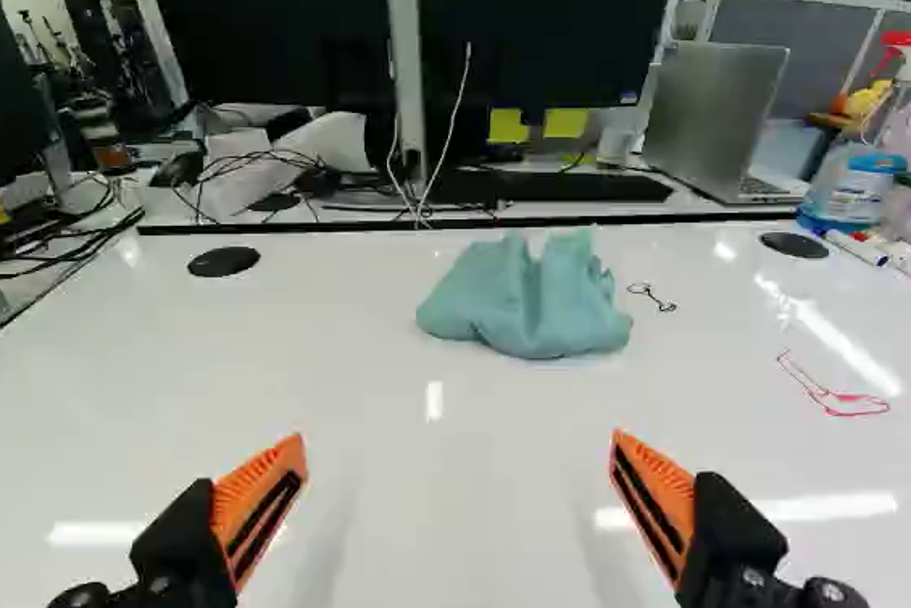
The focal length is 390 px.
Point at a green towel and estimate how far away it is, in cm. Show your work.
Location: (531, 297)
Opposite edges: (423, 301), (615, 291)
Apparent size = sqrt((615 - 423)^2 + (301 - 291)^2) = 192 px
Actual size ≈ 21.7 cm
Depth = focal length * actual size / apparent size = 390 * 21.7 / 192 = 44.1 cm
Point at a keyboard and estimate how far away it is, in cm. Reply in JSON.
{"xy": [555, 189], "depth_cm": 69.8}
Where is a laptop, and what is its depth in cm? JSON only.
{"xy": [716, 120], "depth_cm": 66.5}
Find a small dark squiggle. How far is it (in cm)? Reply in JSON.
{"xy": [648, 292], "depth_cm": 46.4}
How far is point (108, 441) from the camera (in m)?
0.278
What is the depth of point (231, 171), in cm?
60.7
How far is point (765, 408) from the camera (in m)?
0.320
